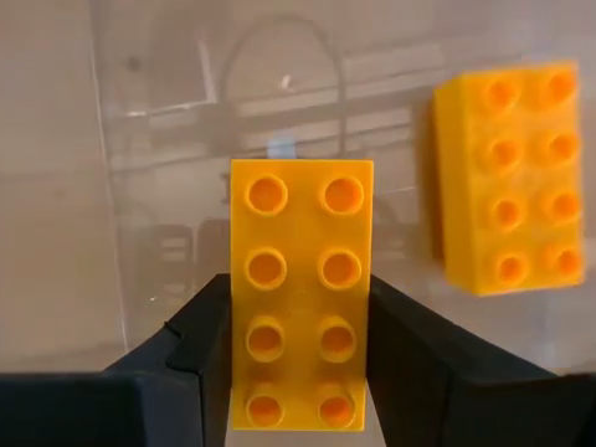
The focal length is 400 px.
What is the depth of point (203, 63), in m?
0.146
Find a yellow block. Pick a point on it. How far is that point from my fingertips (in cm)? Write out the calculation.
Where the fingertips would meet: at (294, 297), depth ≈ 11.0 cm
Yellow block: at (301, 199), depth ≈ 9.2 cm
Ahead = object depth - fingertip depth = 9.2 - 11.0 = -1.8 cm
Right of the fingertips ≈ 0.0 cm
Down from the fingertips ≈ -2.5 cm
Distance = √(ahead² + right² + down²) = √((-1.8)² + 0.0² + (-2.5)²) = 3.1 cm
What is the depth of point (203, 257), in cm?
15.0
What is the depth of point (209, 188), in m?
0.148
